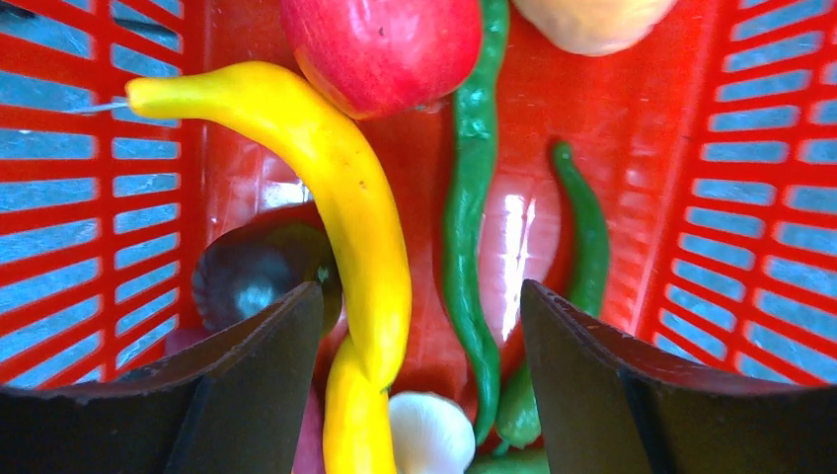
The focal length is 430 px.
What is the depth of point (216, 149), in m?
0.210
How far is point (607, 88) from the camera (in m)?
0.216
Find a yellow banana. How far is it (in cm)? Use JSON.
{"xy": [340, 188], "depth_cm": 17.9}
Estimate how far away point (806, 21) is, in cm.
17.0
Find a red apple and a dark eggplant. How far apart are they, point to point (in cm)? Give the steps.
Red apple: at (380, 39), depth: about 13.9 cm
Dark eggplant: at (252, 276), depth: about 17.1 cm
Difference across the image: about 9.7 cm
Depth difference = 17.1 - 13.9 = 3.2 cm
Straight-line distance = sqrt(difference across the image^2 + depth difference^2) = sqrt(9.7^2 + 3.2^2) = 10.2 cm
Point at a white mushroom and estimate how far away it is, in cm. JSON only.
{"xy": [429, 434], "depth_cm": 22.1}
